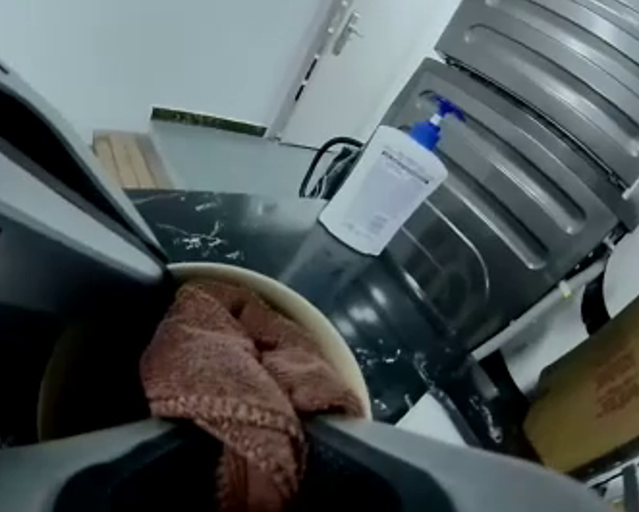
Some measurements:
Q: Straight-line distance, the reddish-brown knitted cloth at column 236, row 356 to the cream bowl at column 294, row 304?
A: Just about 3.5 cm.
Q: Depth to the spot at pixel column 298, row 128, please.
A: 235.6 cm or so.
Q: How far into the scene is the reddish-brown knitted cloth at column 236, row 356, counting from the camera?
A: Its depth is about 9.0 cm.
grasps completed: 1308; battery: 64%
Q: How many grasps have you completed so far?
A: 1308 grasps
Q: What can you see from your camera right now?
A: A gripper holds a reddish-brown cloth at a cream-rimmed container on a shiny black marbled surface, with a white pump bottle, grey metal panels and a white door beyond.
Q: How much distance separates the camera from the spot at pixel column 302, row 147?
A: Estimated at 259.6 cm.
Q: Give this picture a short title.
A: Gripping a cloth by a container
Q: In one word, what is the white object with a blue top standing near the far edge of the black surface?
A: Bottle
